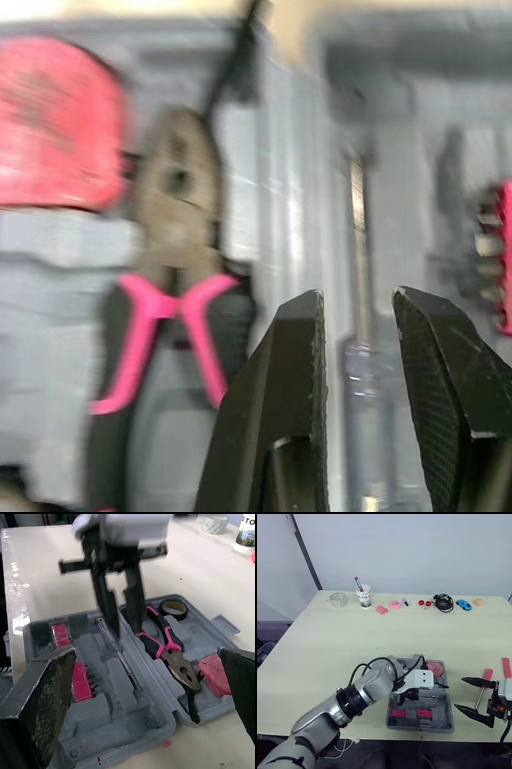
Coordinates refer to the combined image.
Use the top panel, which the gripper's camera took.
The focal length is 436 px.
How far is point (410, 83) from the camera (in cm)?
15.1
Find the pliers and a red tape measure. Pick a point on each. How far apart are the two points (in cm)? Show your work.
Pliers: at (176, 260), depth ~ 13.5 cm
Red tape measure: at (31, 121), depth ~ 13.8 cm
Gap across the image ~ 6.6 cm
Depth gap = 13.8 - 13.5 = 0.3 cm
Distance = sqrt(gap across the image**2 + depth gap**2) = sqrt(6.6**2 + 0.3**2) = 6.6 cm
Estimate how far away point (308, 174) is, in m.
0.139
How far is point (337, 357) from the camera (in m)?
0.134
